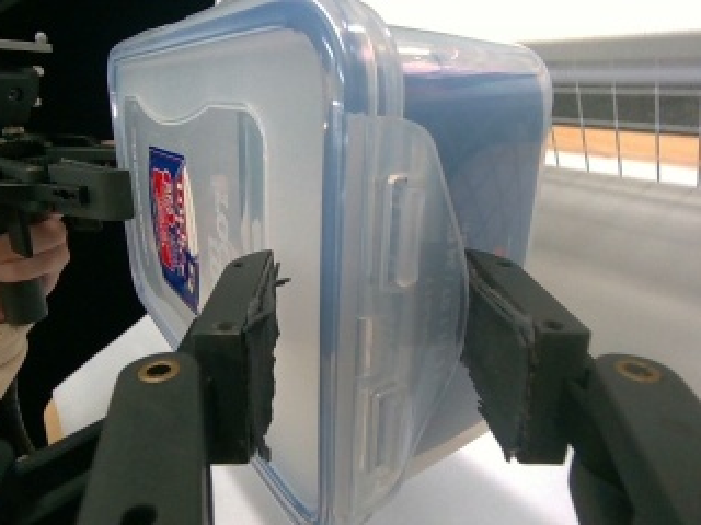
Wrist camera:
Is the spot at pixel 73,449 in excess of 30mm from the lens? Yep.
Is the spot at pixel 156,348 in excess of 300mm from the lens? Yep.
Is the spot at pixel 627,232 in excess of 140mm from the lens? Yep.
Is the spot at pixel 99,193 in excess of 100mm from the lens? Yep.
